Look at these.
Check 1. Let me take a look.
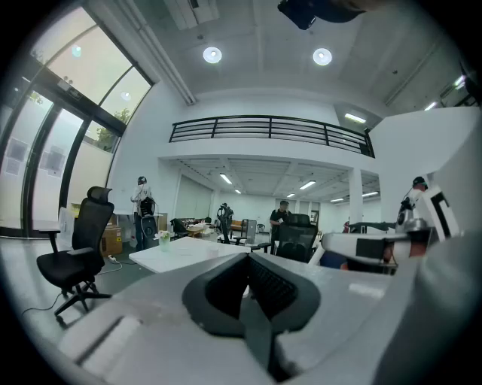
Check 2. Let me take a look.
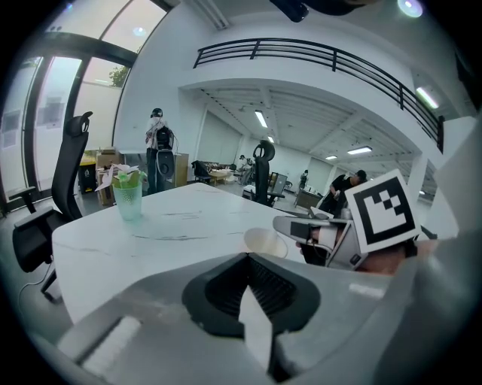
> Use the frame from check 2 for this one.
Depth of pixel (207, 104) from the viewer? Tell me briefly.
Around 2.93 m.
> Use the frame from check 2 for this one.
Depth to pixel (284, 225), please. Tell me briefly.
Maybe 0.18 m.
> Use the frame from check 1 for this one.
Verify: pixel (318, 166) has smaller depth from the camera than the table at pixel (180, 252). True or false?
False
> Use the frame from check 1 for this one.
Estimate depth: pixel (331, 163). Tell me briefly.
Close to 2.21 m.
